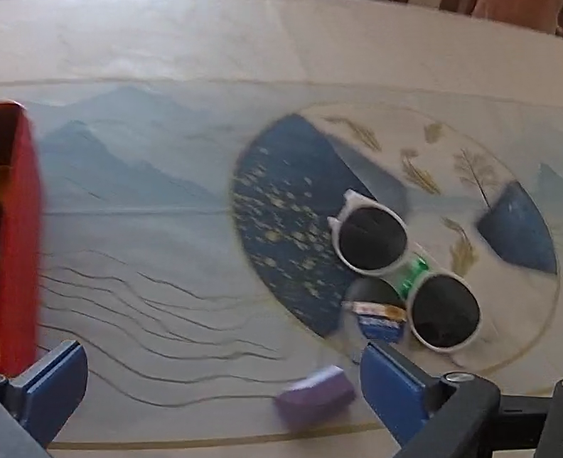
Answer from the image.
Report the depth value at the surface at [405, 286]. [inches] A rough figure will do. 12 in.
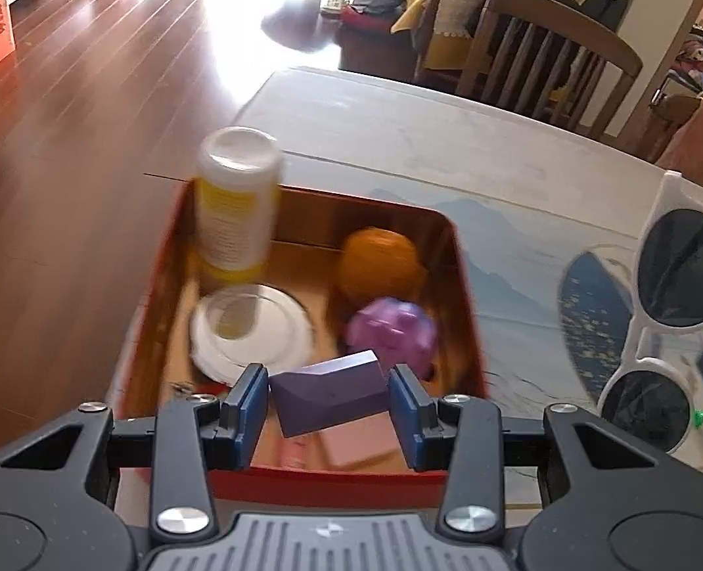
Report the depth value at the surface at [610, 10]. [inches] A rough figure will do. 67 in.
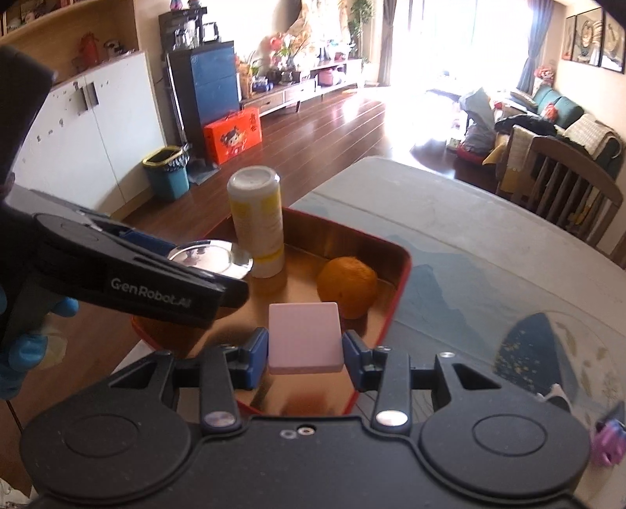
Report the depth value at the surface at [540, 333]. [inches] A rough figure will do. 10 in.
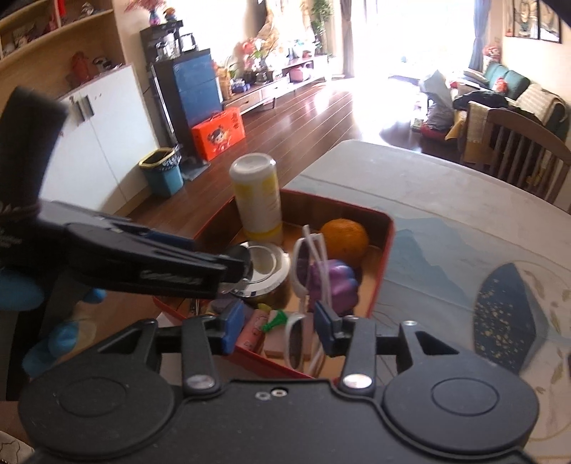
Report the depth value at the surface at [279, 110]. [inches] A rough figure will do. 113 in.
